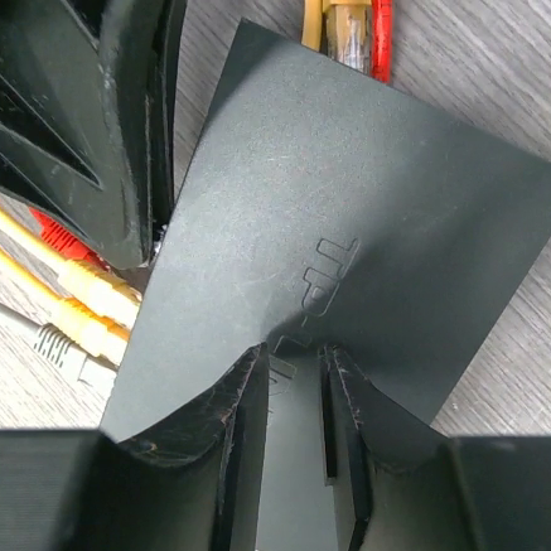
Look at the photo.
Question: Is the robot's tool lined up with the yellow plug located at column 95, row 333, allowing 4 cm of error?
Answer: no

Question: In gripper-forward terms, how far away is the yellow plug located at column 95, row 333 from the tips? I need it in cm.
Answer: ~2.2 cm

